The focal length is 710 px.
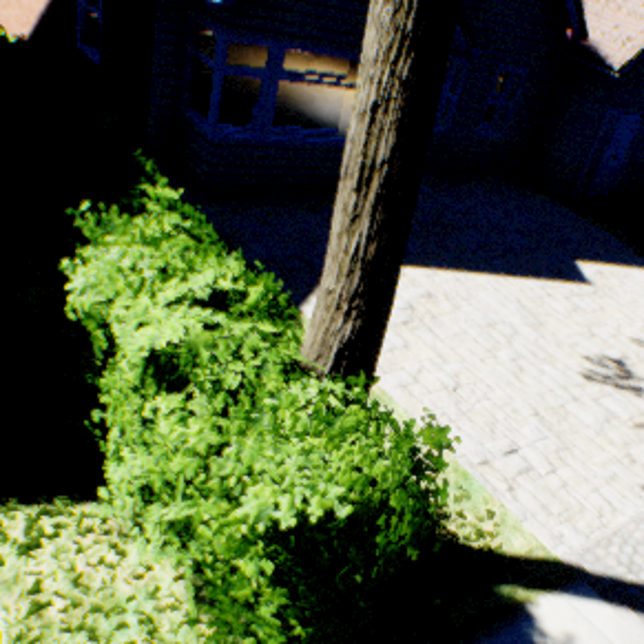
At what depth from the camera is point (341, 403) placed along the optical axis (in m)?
4.76

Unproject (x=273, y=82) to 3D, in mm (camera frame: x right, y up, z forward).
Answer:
(-707, 3821, 12638)

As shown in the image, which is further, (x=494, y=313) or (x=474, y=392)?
(x=494, y=313)

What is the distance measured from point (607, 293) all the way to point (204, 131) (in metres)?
8.03

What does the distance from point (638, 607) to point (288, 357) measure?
4454 millimetres

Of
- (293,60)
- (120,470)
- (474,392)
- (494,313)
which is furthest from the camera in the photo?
(293,60)

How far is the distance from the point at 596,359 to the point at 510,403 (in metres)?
2.64

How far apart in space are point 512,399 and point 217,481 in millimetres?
6179

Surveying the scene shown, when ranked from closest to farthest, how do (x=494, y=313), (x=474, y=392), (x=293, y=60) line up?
(x=474, y=392) < (x=494, y=313) < (x=293, y=60)

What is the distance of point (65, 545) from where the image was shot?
5945 mm

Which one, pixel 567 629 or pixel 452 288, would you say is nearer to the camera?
pixel 567 629

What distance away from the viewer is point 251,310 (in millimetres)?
5978

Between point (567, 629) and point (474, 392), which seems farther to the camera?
point (474, 392)

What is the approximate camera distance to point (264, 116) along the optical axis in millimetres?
12933

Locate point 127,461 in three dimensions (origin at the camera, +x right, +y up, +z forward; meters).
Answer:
(-1.60, -1.21, 6.07)

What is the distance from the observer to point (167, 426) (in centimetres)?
451

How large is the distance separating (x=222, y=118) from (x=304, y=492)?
14.1 metres

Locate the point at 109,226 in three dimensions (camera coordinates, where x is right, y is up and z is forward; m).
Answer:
(-1.67, 0.71, 6.18)

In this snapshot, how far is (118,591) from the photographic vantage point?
567 cm

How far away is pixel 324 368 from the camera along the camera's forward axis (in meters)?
5.34

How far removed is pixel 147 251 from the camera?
20.4 feet

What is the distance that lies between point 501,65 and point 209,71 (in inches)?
300

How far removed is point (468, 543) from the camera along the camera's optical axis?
6899 millimetres
